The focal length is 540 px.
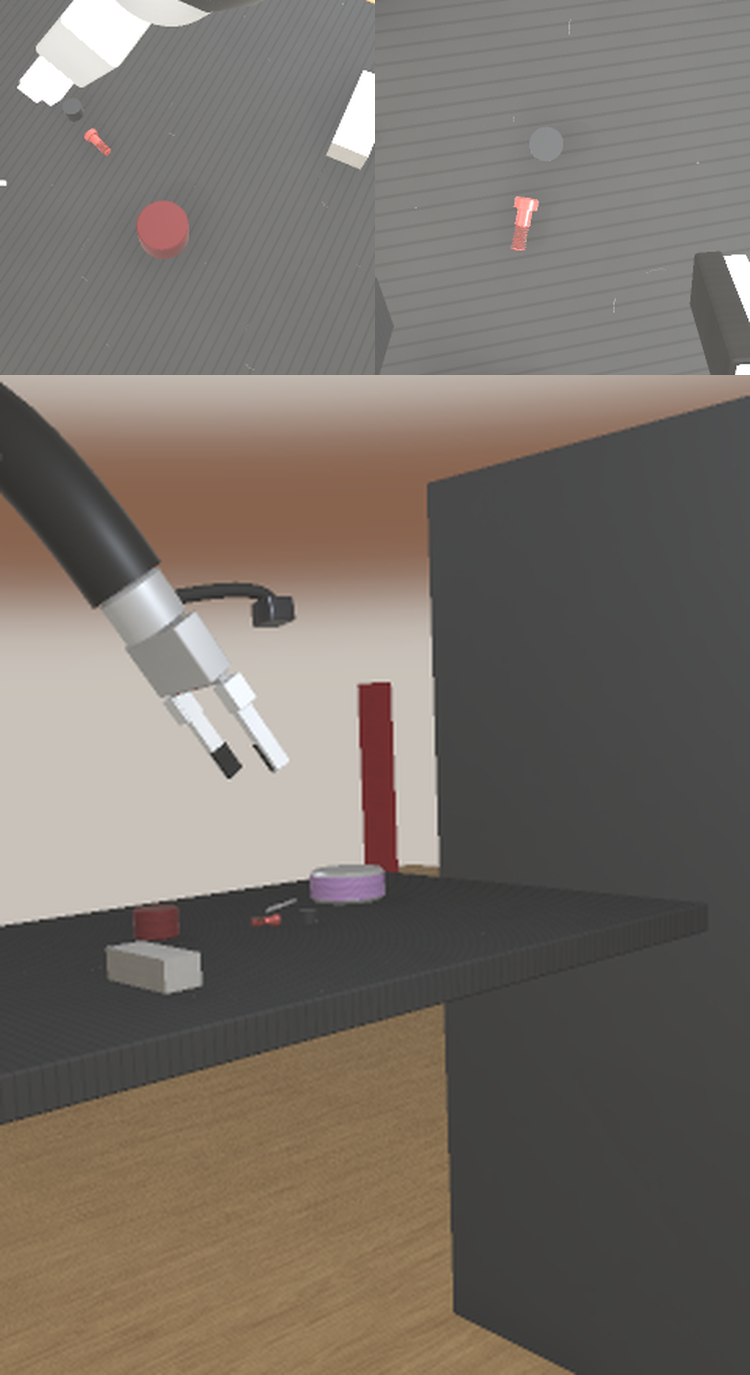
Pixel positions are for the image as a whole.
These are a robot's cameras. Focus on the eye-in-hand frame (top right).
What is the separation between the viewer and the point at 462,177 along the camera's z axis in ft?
0.96

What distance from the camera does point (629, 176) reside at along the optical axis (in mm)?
297

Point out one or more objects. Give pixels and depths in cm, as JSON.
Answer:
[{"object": "cap", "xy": [546, 143], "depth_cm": 28.0}, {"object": "bolt", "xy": [523, 221], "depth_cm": 28.4}]

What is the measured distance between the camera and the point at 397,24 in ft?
0.94

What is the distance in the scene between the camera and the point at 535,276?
295 mm

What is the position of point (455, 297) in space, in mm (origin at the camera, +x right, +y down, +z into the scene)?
(-57, 58, 293)

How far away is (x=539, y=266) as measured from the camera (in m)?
0.29

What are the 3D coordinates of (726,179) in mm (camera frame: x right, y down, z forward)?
(92, -5, 300)

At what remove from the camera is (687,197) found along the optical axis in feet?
0.98

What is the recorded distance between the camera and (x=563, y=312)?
11.67 inches

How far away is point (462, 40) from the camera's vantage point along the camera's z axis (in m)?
0.29
